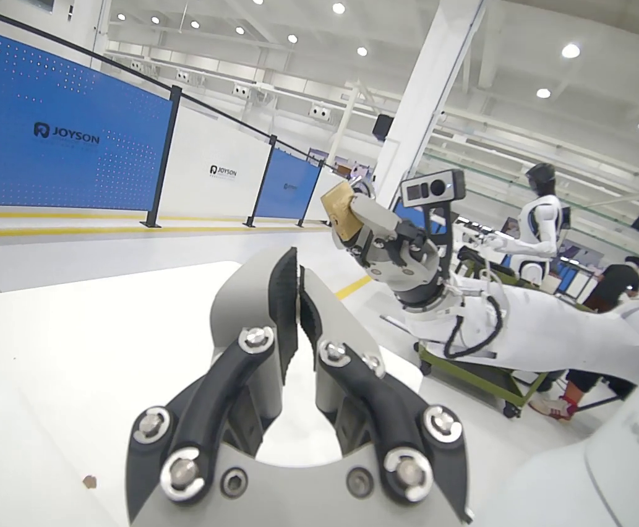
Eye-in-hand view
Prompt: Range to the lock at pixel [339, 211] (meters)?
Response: about 0.254 meters

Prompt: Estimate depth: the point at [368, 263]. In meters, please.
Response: about 0.308 meters

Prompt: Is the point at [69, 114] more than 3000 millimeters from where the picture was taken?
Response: no

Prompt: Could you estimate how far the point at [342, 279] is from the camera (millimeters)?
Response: about 3118 millimeters

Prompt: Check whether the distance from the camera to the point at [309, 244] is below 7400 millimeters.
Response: yes

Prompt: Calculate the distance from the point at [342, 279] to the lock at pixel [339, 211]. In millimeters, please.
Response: about 2880 millimeters

